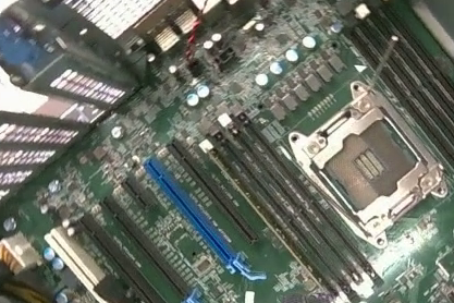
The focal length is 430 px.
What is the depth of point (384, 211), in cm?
29.9
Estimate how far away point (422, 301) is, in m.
0.305
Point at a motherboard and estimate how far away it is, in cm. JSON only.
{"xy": [303, 147], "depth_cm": 29.6}
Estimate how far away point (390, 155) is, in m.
0.299
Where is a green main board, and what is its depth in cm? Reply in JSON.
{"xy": [445, 249], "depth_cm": 30.5}
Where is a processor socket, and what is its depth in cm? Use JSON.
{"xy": [365, 158], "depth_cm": 30.0}
